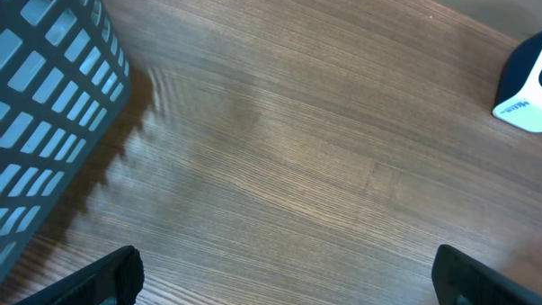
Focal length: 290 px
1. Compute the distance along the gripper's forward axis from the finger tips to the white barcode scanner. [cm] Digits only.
30.0
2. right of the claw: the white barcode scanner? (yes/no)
Yes
